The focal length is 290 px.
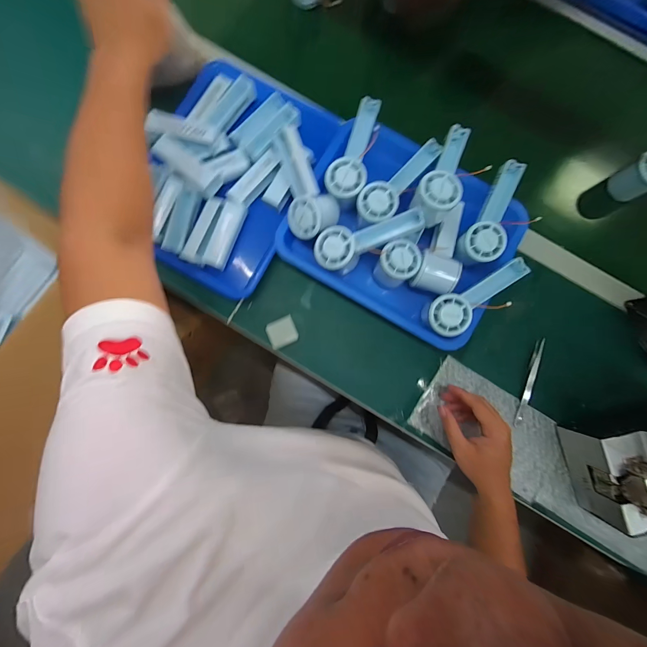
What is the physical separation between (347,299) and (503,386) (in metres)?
0.280

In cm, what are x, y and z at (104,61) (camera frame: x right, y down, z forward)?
(-22.2, -26.6, 29.7)

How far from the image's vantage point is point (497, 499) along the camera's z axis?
14.60 inches

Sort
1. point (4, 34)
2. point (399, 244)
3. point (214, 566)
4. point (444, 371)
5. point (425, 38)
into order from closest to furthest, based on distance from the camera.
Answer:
point (214, 566)
point (399, 244)
point (444, 371)
point (425, 38)
point (4, 34)

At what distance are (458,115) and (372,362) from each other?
2.869 ft

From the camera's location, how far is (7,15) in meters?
0.788

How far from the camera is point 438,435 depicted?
453 millimetres

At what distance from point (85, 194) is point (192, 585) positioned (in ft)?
1.052

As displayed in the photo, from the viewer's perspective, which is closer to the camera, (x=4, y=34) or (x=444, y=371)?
(x=444, y=371)

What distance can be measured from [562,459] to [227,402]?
3.383ft

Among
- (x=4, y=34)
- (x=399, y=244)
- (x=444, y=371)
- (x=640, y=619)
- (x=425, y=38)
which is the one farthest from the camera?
(x=4, y=34)

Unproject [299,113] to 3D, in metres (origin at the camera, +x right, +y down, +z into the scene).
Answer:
(-0.038, -0.334, 0.466)

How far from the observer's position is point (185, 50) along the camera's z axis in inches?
18.04

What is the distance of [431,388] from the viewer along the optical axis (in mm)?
463

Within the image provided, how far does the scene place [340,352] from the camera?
0.477 m

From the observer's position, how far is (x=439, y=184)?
393mm

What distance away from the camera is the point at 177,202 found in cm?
44.9

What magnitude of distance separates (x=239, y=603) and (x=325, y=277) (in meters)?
0.380

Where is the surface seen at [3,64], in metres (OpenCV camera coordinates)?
(-0.893, -0.724, 0.816)

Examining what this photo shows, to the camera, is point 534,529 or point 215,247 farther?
point 534,529

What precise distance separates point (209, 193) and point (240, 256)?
0.105 meters

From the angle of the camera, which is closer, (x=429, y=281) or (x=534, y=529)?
(x=429, y=281)

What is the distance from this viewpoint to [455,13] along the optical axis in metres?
0.574
